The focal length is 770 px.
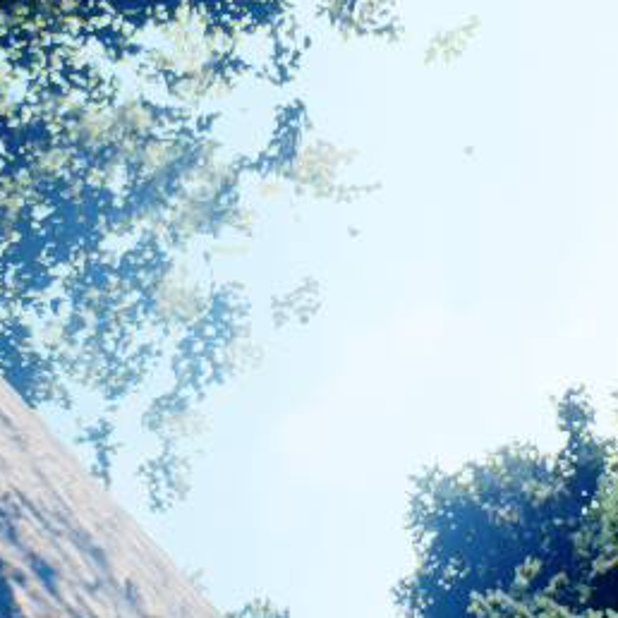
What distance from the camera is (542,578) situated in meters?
49.8

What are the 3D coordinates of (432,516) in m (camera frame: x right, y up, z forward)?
(9.29, -15.71, 56.72)

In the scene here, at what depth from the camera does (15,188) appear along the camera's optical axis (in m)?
11.8

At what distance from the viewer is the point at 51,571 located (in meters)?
1.39

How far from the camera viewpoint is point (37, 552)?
1433 millimetres

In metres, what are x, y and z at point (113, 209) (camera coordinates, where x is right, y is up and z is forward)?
(-1.61, 0.80, 6.41)

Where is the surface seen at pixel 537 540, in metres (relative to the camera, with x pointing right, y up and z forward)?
(17.39, -17.71, 57.09)

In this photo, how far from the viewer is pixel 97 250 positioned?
6273 millimetres

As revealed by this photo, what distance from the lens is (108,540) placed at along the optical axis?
1.51 m

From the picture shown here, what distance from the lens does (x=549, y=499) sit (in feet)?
174

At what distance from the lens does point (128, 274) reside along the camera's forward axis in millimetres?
8457

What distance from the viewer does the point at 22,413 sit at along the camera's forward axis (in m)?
1.94
